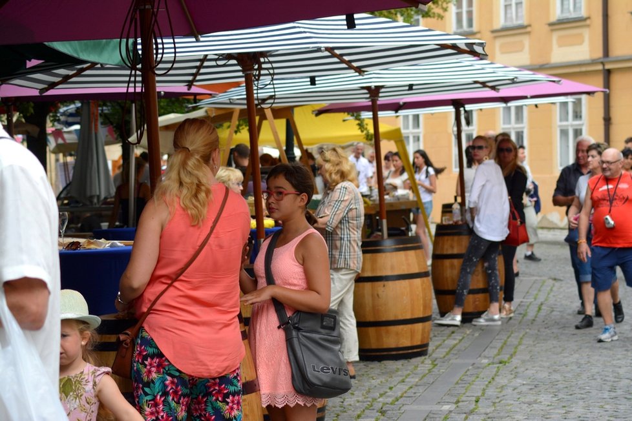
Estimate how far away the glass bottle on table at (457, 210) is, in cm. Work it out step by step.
Endpoints: (455, 195), (457, 222)
Real size ≈ 31.3 cm
Apparent size = √((457 − 455)² + (222 − 195)²) = 27 px
Focal length ≈ 1000 px
Distance from the camera = focal length × real size ÷ apparent size = 1000 × 31.3 ÷ 27 = 1159.3 cm
